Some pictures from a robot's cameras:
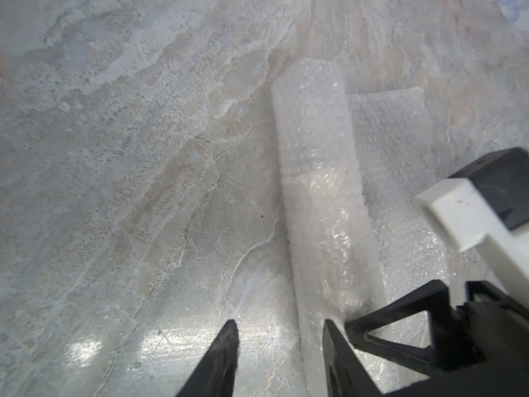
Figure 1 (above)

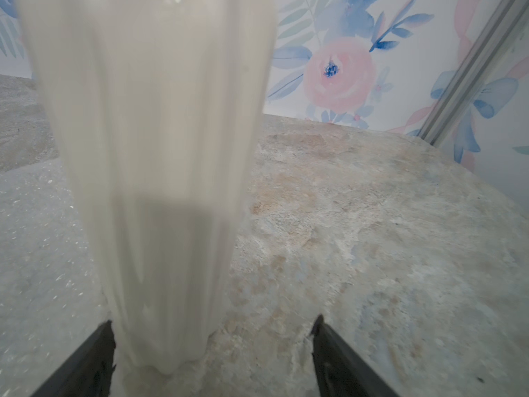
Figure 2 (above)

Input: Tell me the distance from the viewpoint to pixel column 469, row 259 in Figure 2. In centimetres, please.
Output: 26.6 cm
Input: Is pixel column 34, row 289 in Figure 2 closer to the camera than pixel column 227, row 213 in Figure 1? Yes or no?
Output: yes
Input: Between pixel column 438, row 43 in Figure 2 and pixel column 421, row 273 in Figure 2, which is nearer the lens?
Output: pixel column 421, row 273 in Figure 2
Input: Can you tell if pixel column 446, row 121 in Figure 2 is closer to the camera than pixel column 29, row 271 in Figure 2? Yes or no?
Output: no
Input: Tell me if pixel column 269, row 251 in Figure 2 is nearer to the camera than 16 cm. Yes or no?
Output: no
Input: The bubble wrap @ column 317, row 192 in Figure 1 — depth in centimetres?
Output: 18.0 cm
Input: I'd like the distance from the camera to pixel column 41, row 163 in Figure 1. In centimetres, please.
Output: 15.9 cm
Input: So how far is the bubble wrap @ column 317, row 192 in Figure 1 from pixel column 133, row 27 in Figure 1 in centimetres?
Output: 19.0 cm
